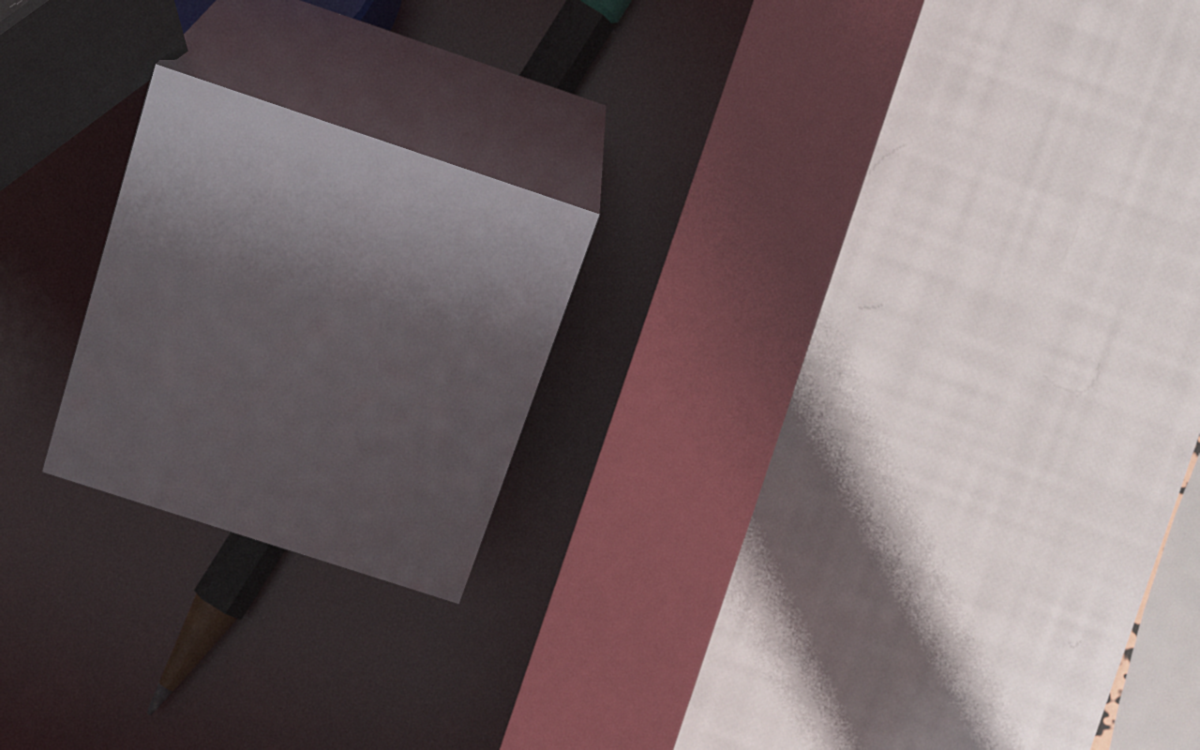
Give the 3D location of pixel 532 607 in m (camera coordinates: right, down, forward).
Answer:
(-0.010, 0.033, 0.315)

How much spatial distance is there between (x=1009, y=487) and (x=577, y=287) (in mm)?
69

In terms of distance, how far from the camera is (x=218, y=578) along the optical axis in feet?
1.01

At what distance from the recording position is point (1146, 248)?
12.63 inches

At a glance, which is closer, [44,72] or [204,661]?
[44,72]

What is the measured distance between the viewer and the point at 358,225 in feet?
0.82

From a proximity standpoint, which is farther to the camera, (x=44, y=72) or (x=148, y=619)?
(x=148, y=619)

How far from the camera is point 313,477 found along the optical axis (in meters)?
0.26

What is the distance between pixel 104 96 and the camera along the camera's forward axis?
243 mm

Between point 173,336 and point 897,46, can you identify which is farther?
point 173,336

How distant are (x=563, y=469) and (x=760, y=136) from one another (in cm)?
16.9

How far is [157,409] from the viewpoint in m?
0.26

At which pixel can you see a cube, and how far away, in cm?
(330, 290), 25.3 cm

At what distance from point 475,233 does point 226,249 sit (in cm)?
2.9

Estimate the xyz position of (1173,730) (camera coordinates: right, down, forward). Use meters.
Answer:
(0.036, 0.022, 0.136)

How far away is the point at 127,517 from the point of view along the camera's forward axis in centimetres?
31.6

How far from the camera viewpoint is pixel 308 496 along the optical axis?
0.26 metres

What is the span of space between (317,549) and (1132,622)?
0.408 ft
